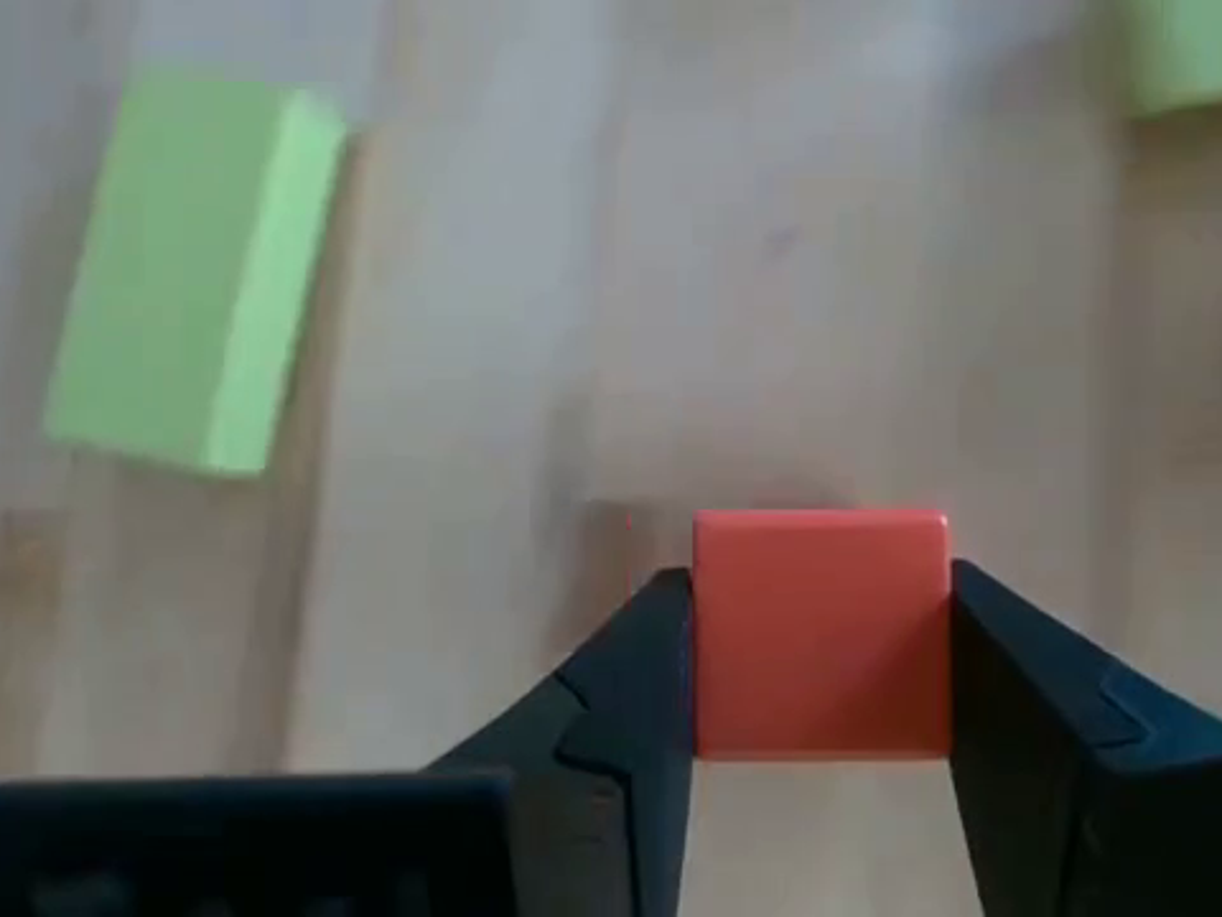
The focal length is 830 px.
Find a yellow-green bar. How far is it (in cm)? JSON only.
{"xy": [187, 273], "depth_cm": 12.2}
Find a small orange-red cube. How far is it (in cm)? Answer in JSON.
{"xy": [821, 627], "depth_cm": 9.4}
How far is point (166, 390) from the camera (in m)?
0.12
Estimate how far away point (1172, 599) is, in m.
0.12
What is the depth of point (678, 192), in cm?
13.4
